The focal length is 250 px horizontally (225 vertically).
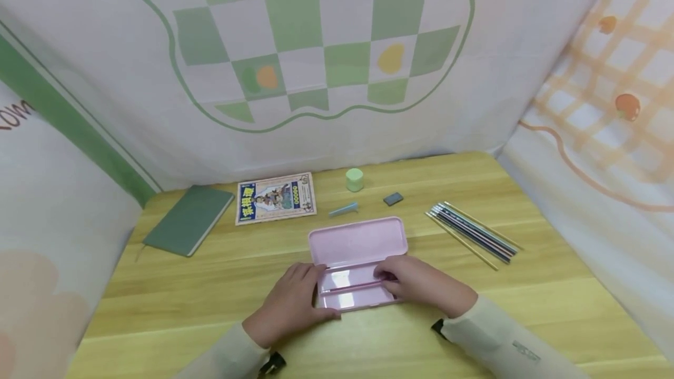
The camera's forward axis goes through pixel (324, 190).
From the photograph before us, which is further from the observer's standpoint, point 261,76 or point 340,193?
point 340,193

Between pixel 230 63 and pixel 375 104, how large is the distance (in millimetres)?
305

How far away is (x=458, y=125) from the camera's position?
0.647m

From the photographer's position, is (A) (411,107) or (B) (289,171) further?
(B) (289,171)

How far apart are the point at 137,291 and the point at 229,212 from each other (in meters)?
0.262

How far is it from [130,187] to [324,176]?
0.514 m

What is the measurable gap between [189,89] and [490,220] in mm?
709

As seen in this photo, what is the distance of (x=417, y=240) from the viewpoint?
565 mm

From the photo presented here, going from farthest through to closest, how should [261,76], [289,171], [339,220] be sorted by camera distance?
[289,171]
[339,220]
[261,76]

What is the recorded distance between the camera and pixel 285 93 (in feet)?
1.692

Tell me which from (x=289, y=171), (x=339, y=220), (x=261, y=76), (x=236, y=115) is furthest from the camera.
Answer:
(x=289, y=171)

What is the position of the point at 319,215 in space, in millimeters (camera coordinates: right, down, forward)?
(-12, 72, 640)

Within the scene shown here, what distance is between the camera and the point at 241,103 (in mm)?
518

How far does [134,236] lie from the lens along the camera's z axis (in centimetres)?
63.6

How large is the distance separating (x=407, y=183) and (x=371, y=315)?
1.221 ft

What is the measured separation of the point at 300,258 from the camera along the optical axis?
0.554 meters

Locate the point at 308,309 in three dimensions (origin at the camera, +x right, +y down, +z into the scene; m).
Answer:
(-0.028, 0.225, 0.424)

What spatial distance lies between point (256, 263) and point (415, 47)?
576 millimetres

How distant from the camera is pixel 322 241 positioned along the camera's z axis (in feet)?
1.737

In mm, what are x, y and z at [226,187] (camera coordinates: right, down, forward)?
(-284, -7, 729)

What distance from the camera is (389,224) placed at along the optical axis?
1.737 feet

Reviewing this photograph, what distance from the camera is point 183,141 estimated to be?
1.842ft

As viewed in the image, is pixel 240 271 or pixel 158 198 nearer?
pixel 240 271
